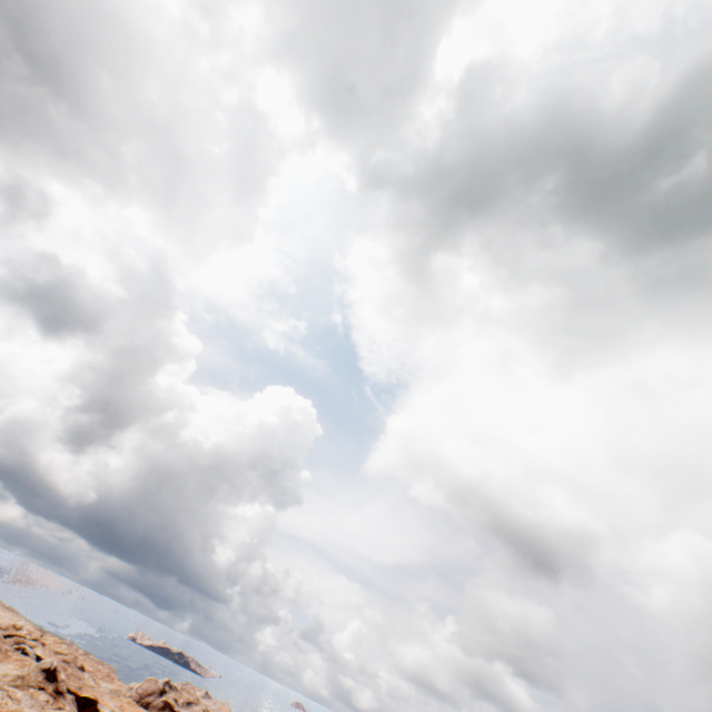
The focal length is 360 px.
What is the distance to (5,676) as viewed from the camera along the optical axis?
44344 millimetres

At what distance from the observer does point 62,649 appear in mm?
64688

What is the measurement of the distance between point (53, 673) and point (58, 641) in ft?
88.4

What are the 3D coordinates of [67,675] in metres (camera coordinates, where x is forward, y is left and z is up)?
(59.84, 48.53, -53.77)

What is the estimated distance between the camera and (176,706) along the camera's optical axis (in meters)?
72.8

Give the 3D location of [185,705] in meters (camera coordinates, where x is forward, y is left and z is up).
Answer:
(78.50, 37.66, -77.15)

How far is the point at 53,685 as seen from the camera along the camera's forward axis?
46781 mm

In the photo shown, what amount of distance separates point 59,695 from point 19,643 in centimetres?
1494

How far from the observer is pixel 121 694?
73875 millimetres

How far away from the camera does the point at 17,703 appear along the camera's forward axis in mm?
36969

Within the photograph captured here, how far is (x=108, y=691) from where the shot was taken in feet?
217

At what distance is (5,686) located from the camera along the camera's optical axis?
3922cm

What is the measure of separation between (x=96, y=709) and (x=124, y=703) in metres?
8.69

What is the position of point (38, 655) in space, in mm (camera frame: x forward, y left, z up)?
(53188, 47453, -44794)

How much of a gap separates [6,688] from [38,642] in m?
24.6

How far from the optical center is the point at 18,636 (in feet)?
182
